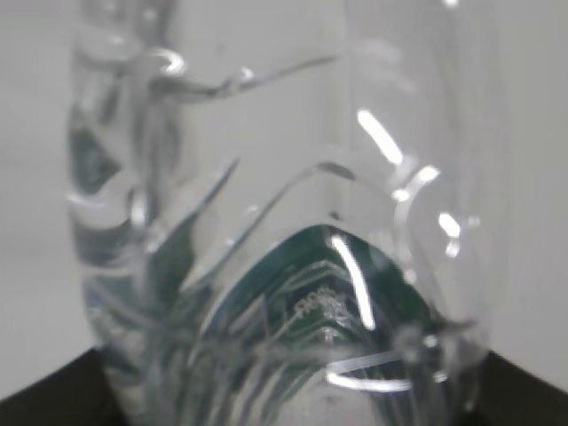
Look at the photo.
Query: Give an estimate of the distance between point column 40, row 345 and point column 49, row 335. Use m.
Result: 0.006 m.
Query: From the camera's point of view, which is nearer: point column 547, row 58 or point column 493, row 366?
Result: Point column 493, row 366.
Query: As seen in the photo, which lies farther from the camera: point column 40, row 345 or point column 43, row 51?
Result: Point column 43, row 51.
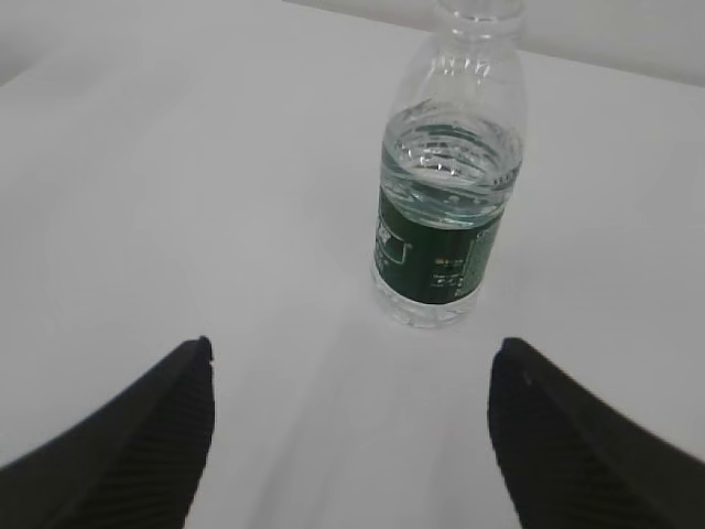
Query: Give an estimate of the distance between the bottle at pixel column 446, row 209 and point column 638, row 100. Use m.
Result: 0.304 m.
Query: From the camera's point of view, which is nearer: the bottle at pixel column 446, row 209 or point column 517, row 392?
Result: Point column 517, row 392.
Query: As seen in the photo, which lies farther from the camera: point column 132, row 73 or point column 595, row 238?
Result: Point column 132, row 73.
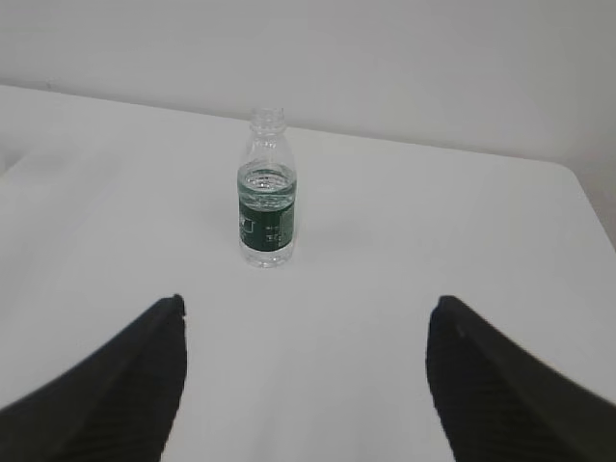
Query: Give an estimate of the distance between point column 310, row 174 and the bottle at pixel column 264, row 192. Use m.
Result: 0.215 m.
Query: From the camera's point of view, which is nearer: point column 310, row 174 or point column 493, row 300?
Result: Point column 493, row 300.
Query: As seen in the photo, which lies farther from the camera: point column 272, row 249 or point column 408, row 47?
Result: Point column 408, row 47.
